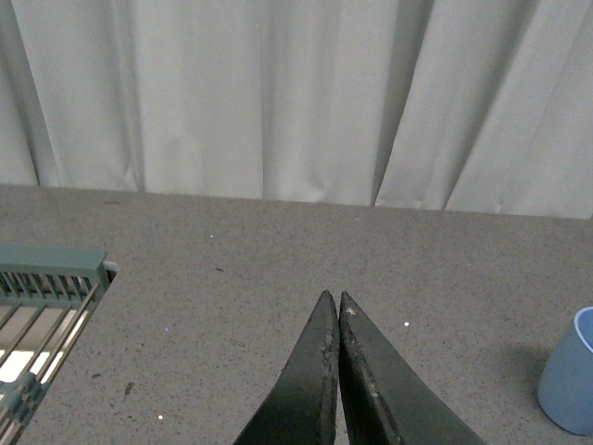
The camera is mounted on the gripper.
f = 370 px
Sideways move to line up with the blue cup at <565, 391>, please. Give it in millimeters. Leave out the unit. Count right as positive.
232
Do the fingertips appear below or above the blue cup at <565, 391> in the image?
above
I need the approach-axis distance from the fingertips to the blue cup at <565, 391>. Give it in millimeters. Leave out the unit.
132
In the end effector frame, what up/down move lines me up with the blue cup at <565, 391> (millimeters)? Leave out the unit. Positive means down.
220
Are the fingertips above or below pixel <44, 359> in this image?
above
